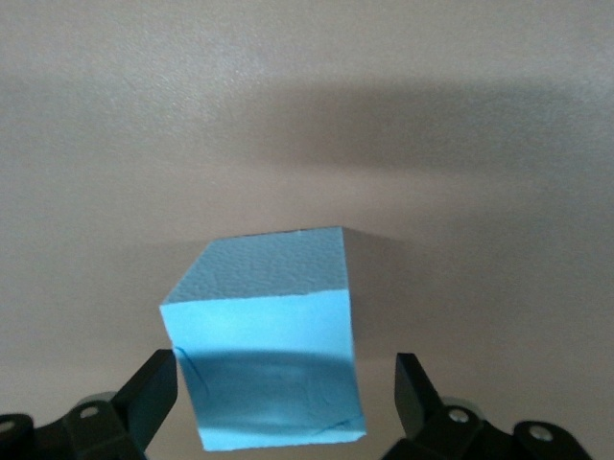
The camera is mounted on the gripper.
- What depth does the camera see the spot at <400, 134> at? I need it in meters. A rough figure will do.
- about 0.14m
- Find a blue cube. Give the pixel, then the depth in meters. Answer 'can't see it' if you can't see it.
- <270, 339>, 0.11m
